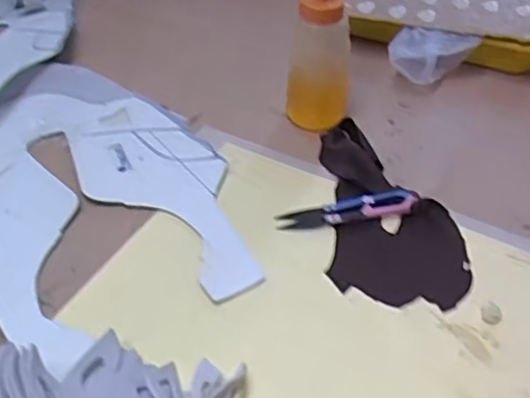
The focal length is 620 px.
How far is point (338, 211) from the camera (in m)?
0.428
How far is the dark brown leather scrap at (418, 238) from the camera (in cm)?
43.9
